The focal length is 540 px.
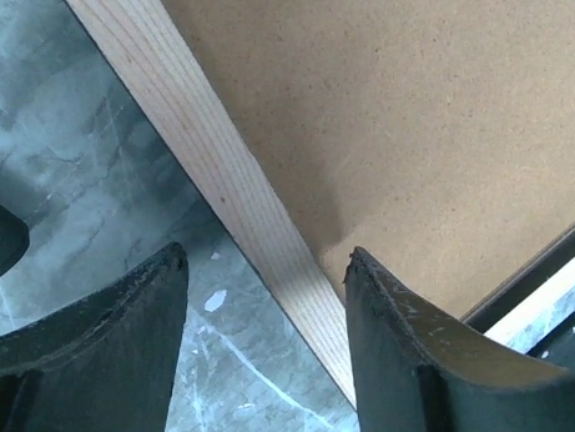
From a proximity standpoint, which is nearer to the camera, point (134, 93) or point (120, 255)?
point (134, 93)

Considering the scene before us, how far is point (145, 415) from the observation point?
0.106 m

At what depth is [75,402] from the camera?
0.071 metres

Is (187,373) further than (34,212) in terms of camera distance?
Yes

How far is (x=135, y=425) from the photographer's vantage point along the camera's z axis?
0.098 meters

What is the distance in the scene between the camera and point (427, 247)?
17.9cm

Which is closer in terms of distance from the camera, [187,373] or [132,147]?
[132,147]

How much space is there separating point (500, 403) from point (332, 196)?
0.111 meters

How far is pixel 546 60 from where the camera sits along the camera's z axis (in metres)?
0.167

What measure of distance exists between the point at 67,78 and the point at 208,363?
3.84 inches

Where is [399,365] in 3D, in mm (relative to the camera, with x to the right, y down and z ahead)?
(16, 21, 77)

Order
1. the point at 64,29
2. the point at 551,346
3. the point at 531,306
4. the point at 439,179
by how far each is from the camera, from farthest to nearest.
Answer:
the point at 551,346
the point at 531,306
the point at 439,179
the point at 64,29

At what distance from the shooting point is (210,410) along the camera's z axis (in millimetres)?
182

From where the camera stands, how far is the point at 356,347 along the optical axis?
0.399 feet

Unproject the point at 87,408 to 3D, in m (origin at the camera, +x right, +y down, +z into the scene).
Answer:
(-0.028, 0.027, 0.075)

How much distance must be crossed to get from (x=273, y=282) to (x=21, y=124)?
0.075 metres

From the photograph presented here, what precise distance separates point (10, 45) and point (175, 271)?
62 millimetres

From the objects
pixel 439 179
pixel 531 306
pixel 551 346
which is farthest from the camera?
pixel 551 346

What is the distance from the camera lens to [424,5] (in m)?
0.140

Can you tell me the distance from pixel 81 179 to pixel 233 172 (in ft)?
0.125

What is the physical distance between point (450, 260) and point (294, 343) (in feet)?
0.200

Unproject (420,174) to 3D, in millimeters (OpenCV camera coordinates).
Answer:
(41, -13, 164)

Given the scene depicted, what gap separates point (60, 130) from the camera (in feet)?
0.411
